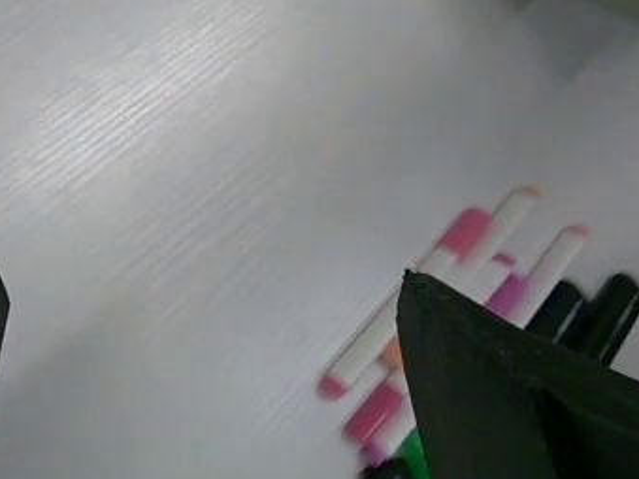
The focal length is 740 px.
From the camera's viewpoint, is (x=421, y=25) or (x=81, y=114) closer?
(x=81, y=114)

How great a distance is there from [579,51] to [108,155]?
0.27m

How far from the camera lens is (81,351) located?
29.9 centimetres

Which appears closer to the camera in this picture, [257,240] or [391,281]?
[257,240]

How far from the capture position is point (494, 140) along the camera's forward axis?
0.40m

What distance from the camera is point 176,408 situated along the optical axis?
31.8 cm

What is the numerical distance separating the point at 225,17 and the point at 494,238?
0.18 meters

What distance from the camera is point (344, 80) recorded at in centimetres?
35.6

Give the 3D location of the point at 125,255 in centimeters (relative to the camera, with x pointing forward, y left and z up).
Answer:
(30.7, 8.2, -0.7)

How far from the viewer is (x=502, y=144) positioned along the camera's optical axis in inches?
15.72

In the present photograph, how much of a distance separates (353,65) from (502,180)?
0.338 ft

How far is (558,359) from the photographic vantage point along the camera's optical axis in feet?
0.33

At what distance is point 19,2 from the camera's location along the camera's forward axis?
286mm

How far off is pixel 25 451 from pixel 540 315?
260 mm

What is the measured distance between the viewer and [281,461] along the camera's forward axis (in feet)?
1.12

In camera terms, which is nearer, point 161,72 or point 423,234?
point 161,72

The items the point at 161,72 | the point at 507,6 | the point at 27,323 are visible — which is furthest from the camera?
the point at 507,6

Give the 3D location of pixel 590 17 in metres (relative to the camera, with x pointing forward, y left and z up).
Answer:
(0.429, -0.152, 0.125)

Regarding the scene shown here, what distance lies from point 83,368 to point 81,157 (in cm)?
8.8

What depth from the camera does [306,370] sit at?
0.35 m

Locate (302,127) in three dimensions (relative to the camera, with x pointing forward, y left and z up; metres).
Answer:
(0.346, 0.008, 0.053)

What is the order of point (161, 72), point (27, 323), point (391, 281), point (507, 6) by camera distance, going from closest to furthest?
point (27, 323), point (161, 72), point (391, 281), point (507, 6)

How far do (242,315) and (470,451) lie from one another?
9.01 inches
